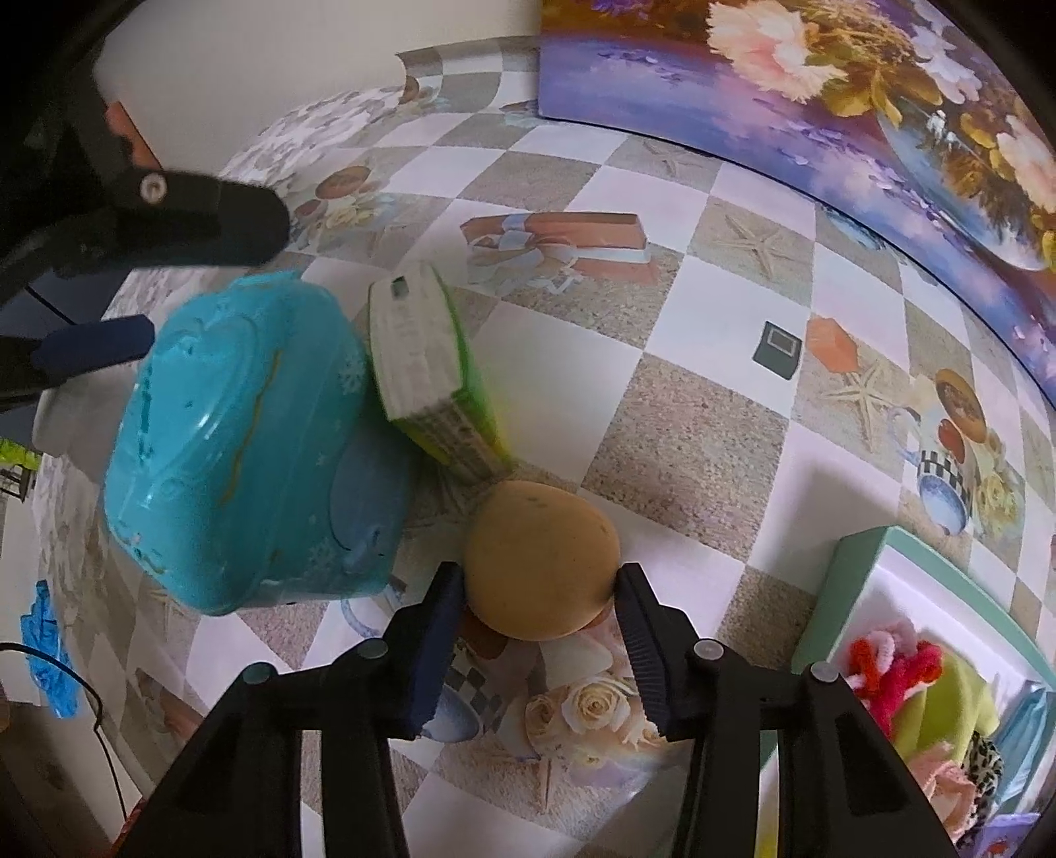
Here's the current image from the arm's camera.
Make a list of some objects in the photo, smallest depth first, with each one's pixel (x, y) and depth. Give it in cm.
1. turquoise plastic container: [257, 460], 6.4 cm
2. green white small box: [429, 383], 8.9 cm

